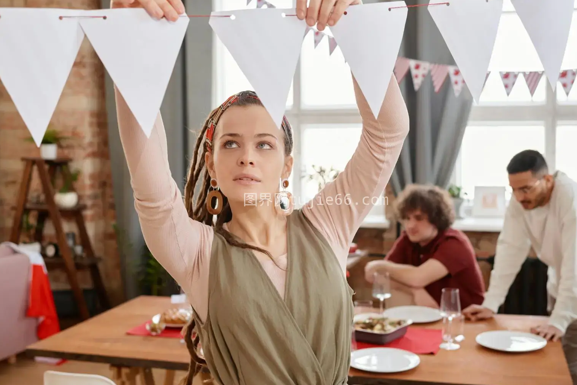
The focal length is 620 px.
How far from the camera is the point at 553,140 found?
4.37 m

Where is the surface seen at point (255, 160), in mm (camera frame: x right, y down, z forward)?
(-61, -61, 1160)

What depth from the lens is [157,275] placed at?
15.4ft

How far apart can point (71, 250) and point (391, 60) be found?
4259 mm

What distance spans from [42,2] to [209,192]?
410cm

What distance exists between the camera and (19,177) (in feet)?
16.5

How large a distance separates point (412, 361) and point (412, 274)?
99 centimetres

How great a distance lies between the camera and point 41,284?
411cm

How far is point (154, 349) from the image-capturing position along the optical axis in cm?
225

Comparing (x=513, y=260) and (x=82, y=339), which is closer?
(x=82, y=339)

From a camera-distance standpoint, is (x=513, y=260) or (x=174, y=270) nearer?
(x=174, y=270)

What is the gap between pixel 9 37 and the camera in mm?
1025

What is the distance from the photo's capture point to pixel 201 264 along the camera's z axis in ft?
3.80

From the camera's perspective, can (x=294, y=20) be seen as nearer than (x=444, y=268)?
Yes

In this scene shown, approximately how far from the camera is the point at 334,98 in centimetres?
485

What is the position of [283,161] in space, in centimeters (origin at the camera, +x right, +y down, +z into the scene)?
(-1, -6, 124)

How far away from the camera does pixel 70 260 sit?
4644mm

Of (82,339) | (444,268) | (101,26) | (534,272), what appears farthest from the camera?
(534,272)

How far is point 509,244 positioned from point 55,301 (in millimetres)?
3515

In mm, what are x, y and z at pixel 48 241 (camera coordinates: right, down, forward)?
(-1888, 387, 4929)

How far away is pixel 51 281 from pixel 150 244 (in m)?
4.33

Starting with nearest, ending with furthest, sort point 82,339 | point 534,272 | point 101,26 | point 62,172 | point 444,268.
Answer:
point 101,26, point 82,339, point 444,268, point 534,272, point 62,172

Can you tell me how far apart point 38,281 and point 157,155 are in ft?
11.2
